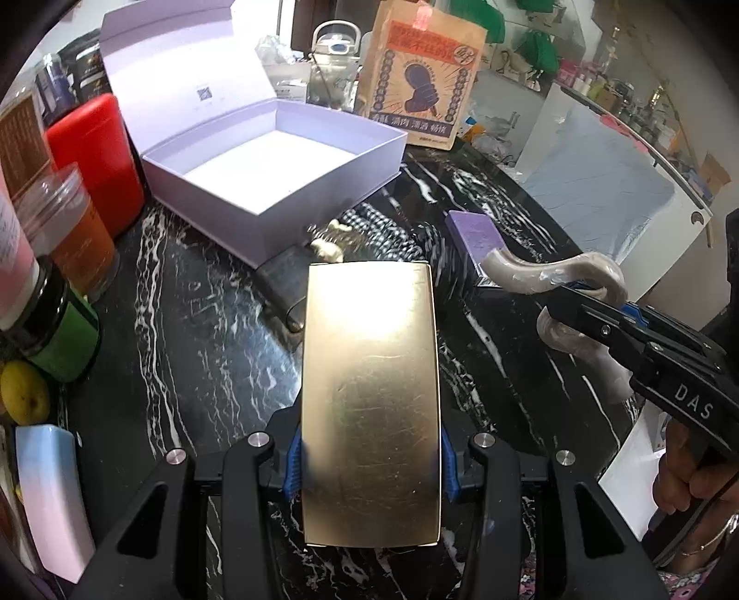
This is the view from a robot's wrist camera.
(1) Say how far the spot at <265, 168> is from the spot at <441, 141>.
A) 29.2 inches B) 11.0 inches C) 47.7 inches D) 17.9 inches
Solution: B) 11.0 inches
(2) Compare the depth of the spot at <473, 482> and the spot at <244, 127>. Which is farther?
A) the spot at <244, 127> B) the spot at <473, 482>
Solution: A) the spot at <244, 127>
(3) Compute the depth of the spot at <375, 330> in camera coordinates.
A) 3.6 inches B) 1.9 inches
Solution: A) 3.6 inches
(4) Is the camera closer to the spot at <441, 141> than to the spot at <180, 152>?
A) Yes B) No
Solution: B) No
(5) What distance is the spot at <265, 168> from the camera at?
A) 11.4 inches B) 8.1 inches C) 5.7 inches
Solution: A) 11.4 inches
